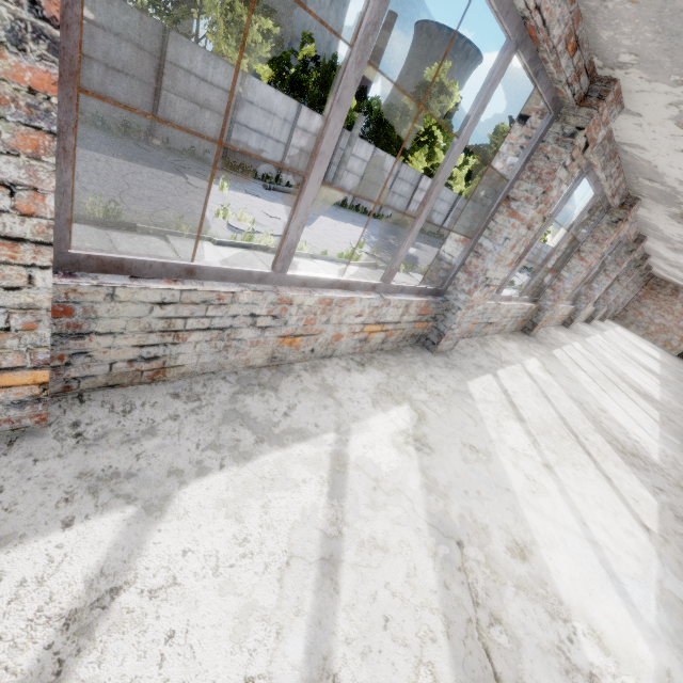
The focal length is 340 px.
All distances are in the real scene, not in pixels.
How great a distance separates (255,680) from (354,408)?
1.80m

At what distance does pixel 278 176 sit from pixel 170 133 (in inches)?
204

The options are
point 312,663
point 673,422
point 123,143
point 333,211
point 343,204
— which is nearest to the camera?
point 312,663

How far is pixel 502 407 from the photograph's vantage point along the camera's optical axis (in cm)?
409

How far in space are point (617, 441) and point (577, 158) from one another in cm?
377

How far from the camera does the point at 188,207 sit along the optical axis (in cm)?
895

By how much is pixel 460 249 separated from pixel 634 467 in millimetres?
3486

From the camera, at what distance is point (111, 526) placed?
146cm

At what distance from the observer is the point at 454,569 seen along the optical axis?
199cm

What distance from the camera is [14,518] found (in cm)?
135

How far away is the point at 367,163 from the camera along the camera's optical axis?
20969mm

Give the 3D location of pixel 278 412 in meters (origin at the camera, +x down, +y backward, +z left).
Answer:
(0.51, -2.44, 0.45)

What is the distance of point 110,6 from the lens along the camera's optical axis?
10820 millimetres

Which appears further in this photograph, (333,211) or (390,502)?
(333,211)

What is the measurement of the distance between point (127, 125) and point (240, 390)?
597 inches

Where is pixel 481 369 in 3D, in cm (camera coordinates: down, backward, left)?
(40, -482, -198)

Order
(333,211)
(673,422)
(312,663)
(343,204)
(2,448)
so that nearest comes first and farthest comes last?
1. (312,663)
2. (2,448)
3. (673,422)
4. (333,211)
5. (343,204)

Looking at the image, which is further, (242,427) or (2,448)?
(242,427)

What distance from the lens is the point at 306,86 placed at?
21.8 m

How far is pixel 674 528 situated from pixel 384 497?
3441 mm

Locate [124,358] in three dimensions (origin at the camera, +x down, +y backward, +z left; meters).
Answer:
(0.09, -1.94, 1.24)

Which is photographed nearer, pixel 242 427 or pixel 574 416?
pixel 242 427

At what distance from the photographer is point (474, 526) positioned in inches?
91.9
